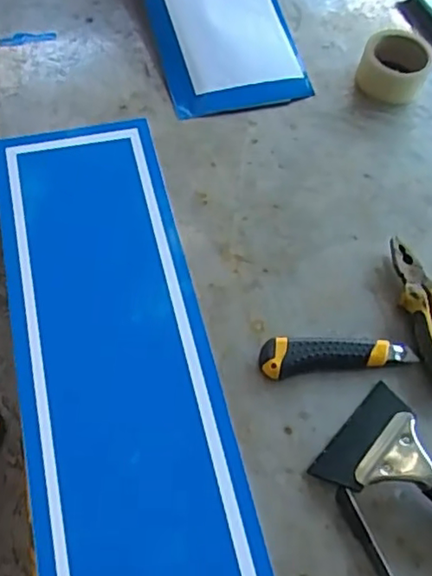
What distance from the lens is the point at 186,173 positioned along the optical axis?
2.494 ft

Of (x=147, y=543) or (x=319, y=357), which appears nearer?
(x=319, y=357)

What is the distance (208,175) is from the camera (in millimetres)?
762

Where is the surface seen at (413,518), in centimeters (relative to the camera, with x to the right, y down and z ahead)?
(18.5, 21.6, 58.2)

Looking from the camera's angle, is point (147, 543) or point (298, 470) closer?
point (298, 470)

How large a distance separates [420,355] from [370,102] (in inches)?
15.22

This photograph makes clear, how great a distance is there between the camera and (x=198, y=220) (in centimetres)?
72.9

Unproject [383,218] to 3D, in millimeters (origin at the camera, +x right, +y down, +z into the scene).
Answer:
(205, -86, 749)

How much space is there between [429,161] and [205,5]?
43.0 cm

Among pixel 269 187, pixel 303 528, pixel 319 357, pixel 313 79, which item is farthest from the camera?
pixel 313 79

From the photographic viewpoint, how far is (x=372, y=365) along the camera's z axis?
25.35 inches

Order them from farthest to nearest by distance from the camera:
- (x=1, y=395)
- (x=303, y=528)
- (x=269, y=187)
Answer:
1. (x=1, y=395)
2. (x=269, y=187)
3. (x=303, y=528)

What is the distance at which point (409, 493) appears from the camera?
0.590m

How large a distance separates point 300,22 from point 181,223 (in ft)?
1.338

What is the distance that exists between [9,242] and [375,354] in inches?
16.79

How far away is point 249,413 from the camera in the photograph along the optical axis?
622 mm

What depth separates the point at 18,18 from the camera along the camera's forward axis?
2.863 ft

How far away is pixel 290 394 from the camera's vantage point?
2.084 feet

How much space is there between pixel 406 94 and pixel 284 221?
28.4 cm

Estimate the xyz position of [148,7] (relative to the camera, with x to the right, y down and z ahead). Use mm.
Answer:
(-101, -421, 885)

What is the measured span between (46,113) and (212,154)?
0.790 ft

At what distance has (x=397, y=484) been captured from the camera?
0.591 meters

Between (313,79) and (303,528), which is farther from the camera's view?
(313,79)
